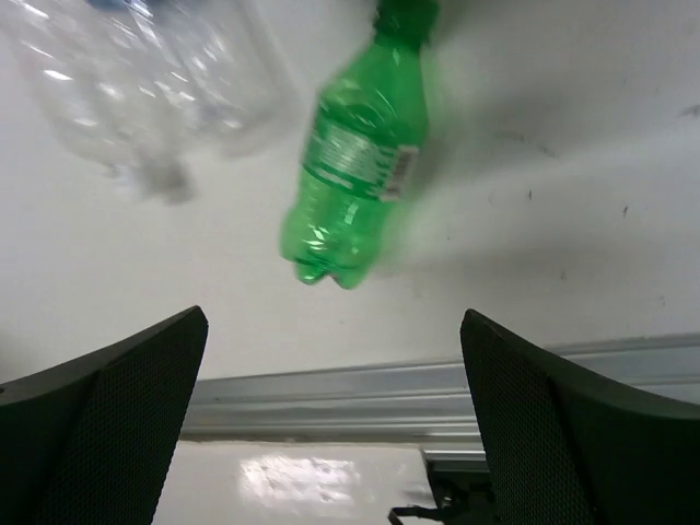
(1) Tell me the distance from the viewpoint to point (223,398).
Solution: 41.6 centimeters
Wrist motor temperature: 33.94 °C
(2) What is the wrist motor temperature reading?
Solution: The wrist motor temperature reading is 33.94 °C.
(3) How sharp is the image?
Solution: Somewhat blurry overall.
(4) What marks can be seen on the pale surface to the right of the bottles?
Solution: The pale surface has small dark scuffs and specks scattered on it.
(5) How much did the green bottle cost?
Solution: I can't tell from the photo what the green bottle cost.
